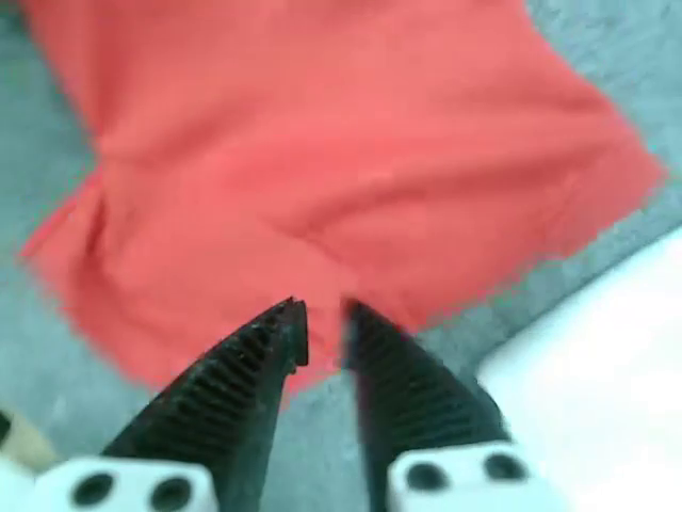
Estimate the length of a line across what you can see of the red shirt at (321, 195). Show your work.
True size ≈ 24.5 cm
Edges: (74, 195), (647, 195)
Size in the image = 647 - 74 = 573 px
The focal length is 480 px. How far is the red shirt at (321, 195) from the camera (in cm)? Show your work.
Distance from the camera = focal length * true size / size in the image = 480 * 24.5 / 573 = 20.5 cm
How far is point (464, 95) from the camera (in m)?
0.196
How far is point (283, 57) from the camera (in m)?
0.179
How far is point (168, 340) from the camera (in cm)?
19.9
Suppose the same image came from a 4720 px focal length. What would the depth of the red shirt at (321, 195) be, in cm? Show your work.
Distance from the camera = focal length * true size / size in the image = 4720 * 24.5 / 573 = 201.8 cm
